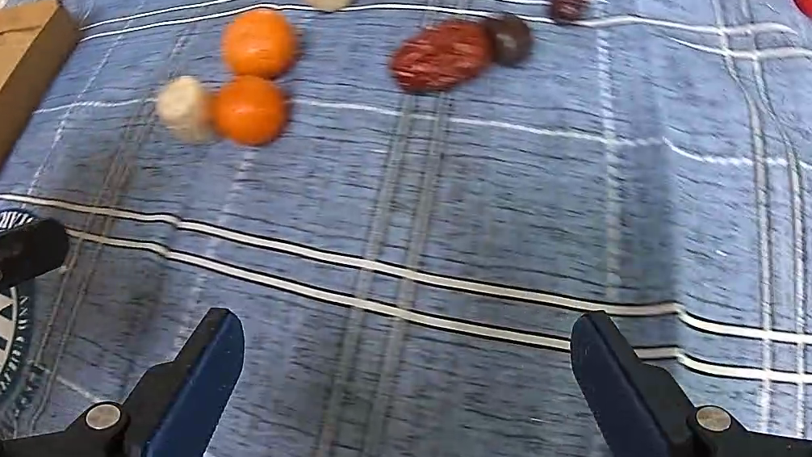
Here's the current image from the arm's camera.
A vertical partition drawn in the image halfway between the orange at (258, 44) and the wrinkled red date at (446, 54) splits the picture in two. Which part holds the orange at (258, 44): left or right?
left
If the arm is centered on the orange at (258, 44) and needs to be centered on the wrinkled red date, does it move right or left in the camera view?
right
